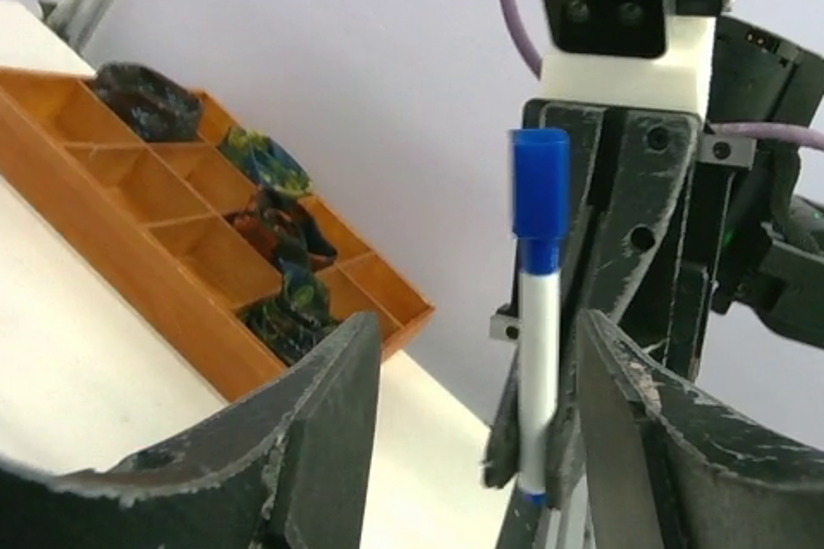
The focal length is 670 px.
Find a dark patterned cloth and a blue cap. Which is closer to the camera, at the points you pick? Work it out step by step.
Dark patterned cloth: pixel (253, 152), depth ≈ 64.5 cm
Blue cap: pixel (539, 148), depth ≈ 16.1 cm
Compare the depths: 16.1 < 64.5
Answer: blue cap
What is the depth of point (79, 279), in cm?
45.2
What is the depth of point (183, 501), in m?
0.05
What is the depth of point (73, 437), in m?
0.36
